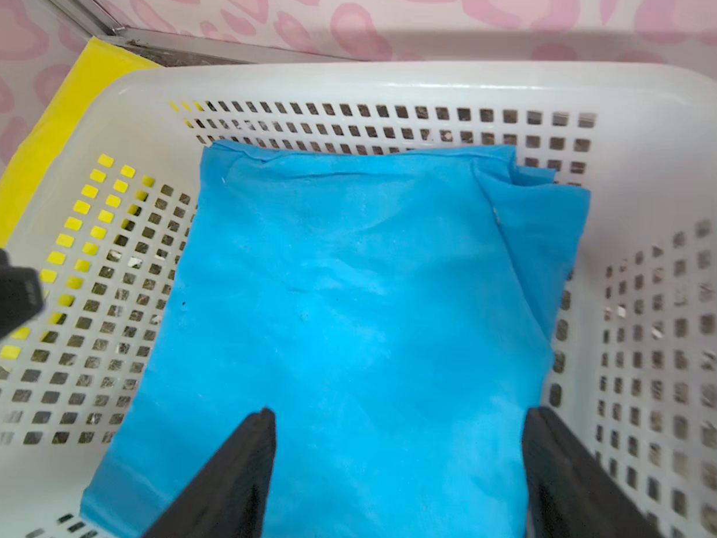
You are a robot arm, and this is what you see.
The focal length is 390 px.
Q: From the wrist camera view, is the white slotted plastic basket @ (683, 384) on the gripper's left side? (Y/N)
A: N
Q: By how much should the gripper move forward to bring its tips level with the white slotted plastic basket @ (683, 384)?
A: The white slotted plastic basket @ (683, 384): 3.5cm.
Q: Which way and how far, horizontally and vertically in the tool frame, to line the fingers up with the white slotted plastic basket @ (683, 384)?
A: Move the gripper 10.2cm to the right and 2.3cm down.
